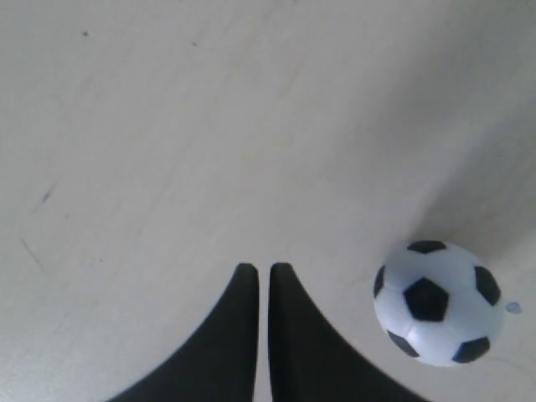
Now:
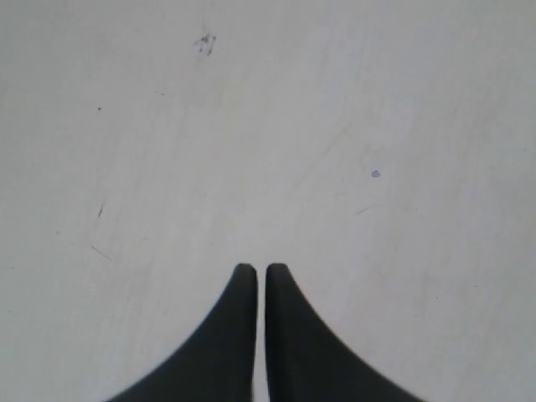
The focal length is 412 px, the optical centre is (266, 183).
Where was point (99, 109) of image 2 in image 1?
[84, 35]
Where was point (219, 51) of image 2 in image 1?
[319, 0]
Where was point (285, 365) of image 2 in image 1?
on the gripper
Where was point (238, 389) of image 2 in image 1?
on the gripper
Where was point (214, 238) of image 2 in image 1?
[203, 300]
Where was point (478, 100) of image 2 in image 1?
out of view
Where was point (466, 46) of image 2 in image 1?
out of view
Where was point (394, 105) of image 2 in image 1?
out of view
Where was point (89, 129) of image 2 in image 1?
[62, 63]
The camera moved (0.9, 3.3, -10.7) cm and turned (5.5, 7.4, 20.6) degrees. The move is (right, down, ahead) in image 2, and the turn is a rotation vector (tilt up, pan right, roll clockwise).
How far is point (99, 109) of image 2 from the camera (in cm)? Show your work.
In image 1: (84, 35)
Lens distortion: small
With the camera's turn undone = (84, 35) rotated by (-5.5, -7.4, -20.6) degrees = (-15, 154)
Disparity in x = -15 - 99 = -114 px
Pixels from centre = -15 - 266 = -281 px
Depth = (focal length × move right - pixels from centre × move ahead) / disparity = (412 × 0.9 - (-281) × (-10.7)) / (-114) = (370.8 - 3006.7) / (-114) = -2635.9 / (-114) = 23.1 cm
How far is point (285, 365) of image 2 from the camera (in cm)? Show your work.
In image 1: it moves with the camera, so can't triangulate
Depth by eye ≈ 6.9 cm
